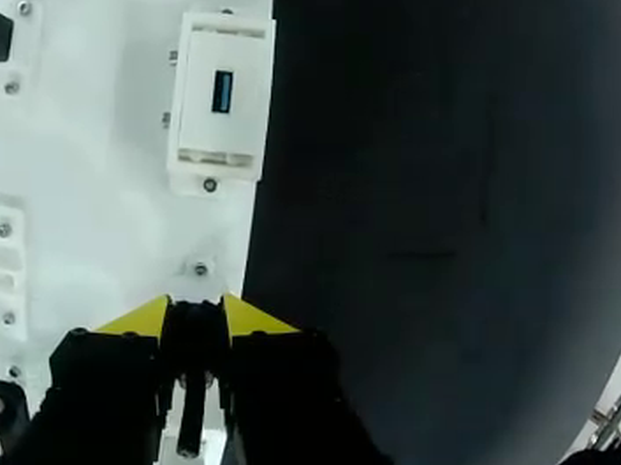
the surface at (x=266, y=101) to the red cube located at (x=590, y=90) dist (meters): no red cube in view
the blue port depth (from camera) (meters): 0.099
